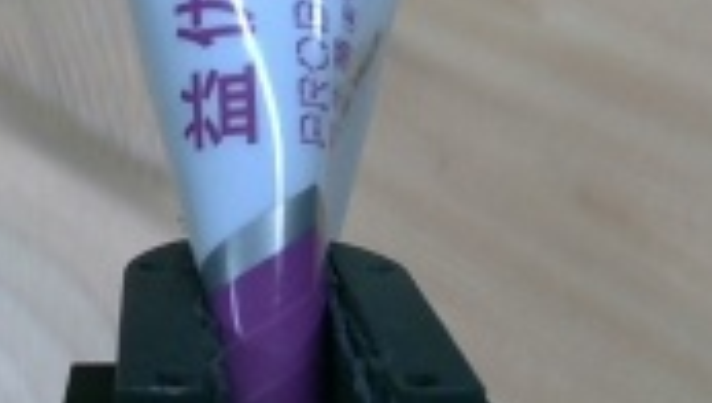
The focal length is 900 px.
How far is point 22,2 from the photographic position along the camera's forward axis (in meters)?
0.213

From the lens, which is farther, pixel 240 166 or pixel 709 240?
pixel 709 240

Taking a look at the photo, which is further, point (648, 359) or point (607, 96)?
point (607, 96)

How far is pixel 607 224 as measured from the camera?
0.256m

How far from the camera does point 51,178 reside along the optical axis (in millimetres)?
239

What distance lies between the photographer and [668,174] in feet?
0.877

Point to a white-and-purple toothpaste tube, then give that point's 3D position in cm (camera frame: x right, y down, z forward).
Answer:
(277, 76), at (-0.8, -1.2, 8.9)

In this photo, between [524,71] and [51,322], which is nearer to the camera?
[51,322]

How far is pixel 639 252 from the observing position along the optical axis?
0.831 feet

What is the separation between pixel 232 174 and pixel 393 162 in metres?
0.170

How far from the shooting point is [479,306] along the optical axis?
239mm

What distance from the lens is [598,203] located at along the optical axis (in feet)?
0.851

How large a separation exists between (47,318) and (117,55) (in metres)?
0.069

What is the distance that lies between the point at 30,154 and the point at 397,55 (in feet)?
0.365

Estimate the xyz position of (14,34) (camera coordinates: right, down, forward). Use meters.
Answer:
(-0.090, -0.045, 0.228)

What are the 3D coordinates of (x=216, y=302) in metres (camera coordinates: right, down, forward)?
(-0.014, 0.010, 0.089)

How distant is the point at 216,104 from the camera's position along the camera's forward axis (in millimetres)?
89

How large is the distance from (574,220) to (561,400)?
5.2cm
